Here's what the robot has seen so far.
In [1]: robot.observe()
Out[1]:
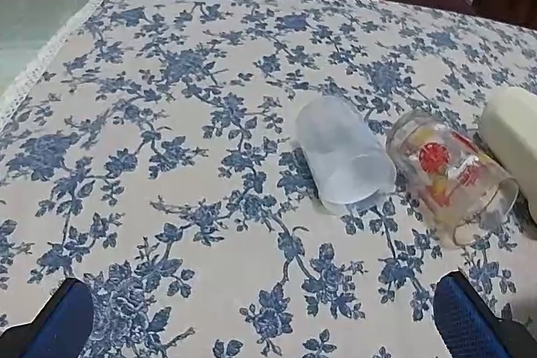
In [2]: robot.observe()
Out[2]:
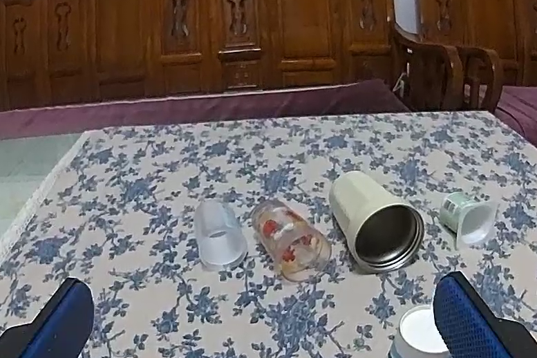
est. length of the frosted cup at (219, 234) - 0.087 meters
